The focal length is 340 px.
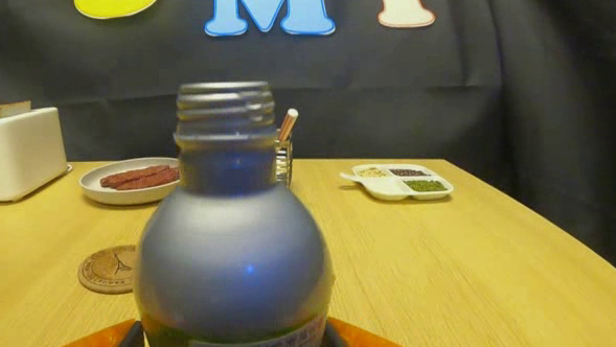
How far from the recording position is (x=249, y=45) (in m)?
0.779

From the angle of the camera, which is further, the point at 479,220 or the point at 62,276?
the point at 479,220

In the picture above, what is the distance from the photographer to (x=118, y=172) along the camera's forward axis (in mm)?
568

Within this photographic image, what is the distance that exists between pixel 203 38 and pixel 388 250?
0.713 m

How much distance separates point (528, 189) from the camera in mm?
652

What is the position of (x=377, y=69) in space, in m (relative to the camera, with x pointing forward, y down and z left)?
(0.796, -0.289, -0.178)

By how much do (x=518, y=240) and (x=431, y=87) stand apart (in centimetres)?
52.7

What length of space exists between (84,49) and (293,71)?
56.6cm

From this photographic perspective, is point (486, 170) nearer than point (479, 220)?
No

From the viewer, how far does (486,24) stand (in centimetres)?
72.7

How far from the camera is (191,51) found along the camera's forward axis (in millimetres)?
767

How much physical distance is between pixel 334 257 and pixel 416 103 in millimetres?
590

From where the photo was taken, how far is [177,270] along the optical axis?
87mm

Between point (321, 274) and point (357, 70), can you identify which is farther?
point (357, 70)

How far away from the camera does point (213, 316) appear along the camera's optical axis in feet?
0.275

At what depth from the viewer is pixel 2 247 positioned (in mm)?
289

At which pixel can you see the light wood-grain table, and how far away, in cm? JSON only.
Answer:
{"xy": [477, 272], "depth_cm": 31.6}

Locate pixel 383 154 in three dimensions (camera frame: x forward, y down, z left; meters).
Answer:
(0.831, -0.055, -0.187)
